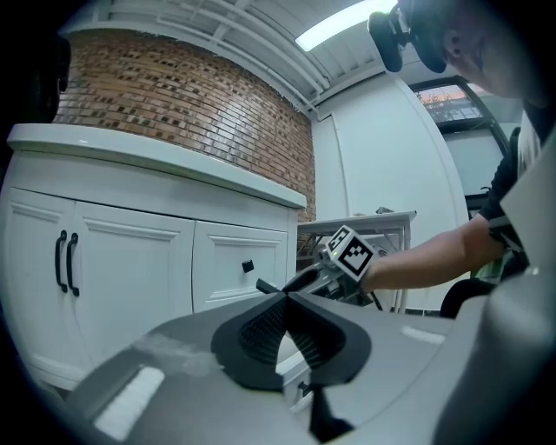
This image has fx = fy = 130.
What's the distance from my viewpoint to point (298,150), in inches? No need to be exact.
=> 51
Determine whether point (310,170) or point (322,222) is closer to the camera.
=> point (322,222)
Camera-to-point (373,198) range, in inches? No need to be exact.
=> 39
